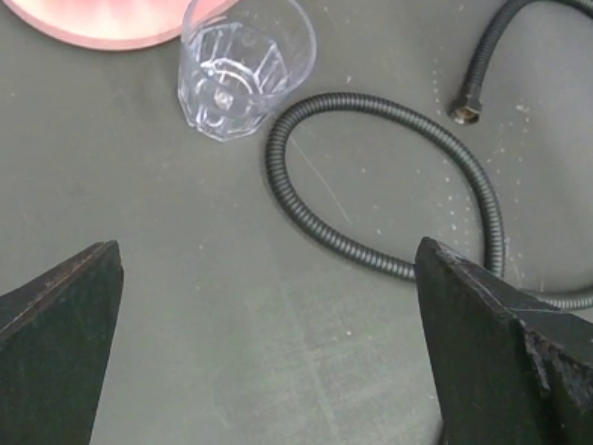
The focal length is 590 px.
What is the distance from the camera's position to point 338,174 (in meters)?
0.445

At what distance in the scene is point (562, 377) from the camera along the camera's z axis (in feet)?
0.256

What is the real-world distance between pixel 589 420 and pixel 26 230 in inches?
14.18

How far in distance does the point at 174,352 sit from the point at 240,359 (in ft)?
0.142

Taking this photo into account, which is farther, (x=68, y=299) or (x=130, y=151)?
(x=130, y=151)

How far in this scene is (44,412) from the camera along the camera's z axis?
101 mm

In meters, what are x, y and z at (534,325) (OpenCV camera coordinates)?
(0.037, 0.016, 0.094)

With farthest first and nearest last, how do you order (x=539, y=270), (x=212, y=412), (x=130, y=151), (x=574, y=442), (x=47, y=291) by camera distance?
(x=539, y=270), (x=130, y=151), (x=212, y=412), (x=47, y=291), (x=574, y=442)

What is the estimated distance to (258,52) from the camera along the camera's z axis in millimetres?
398

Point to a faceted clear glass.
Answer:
(245,59)

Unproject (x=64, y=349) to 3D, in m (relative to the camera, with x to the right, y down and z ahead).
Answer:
(-0.044, 0.024, 0.110)

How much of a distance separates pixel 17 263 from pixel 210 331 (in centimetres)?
12.9

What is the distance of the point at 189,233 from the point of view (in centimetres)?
39.9

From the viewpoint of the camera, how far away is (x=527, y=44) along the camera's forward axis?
1.768 ft

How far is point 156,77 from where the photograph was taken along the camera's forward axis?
420 millimetres

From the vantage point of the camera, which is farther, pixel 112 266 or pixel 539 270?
pixel 539 270

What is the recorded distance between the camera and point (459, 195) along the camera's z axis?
473 mm

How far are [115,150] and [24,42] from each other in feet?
0.334
